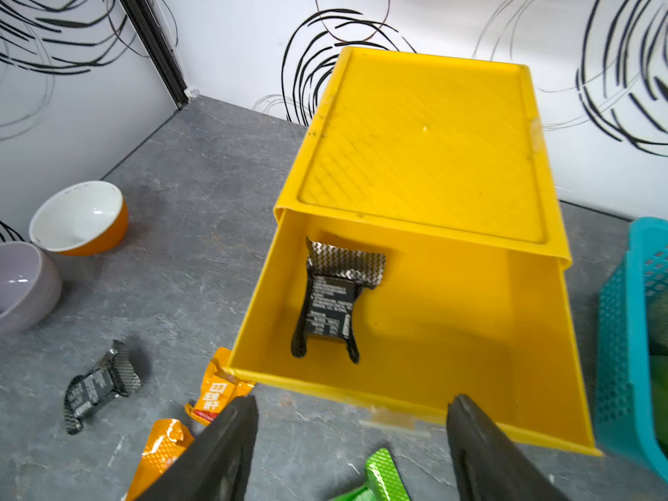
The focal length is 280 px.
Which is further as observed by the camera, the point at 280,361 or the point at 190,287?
the point at 190,287

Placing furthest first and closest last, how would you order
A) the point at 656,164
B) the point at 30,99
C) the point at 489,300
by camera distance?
1. the point at 30,99
2. the point at 656,164
3. the point at 489,300

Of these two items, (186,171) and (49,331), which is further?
(186,171)

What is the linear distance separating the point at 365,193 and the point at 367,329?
0.311 feet

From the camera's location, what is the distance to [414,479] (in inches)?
11.36

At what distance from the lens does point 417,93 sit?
24.4 centimetres

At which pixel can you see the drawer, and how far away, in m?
[423,143], 0.213 m

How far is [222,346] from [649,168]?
2.152 feet

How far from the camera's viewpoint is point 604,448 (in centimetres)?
28.4

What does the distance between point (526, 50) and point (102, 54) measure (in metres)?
0.714

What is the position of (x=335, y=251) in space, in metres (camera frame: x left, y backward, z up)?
(-0.001, -0.213, 0.000)

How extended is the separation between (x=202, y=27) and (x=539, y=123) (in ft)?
2.049

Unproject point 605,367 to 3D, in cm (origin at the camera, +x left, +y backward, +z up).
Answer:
(-31.0, -29.9, -12.4)

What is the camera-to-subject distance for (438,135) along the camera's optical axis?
21.7 cm

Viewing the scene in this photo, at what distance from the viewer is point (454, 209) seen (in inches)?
7.14

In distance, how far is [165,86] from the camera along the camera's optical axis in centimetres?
66.3

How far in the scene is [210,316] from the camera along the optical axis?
1.287 ft

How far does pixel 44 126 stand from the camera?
50.2 centimetres
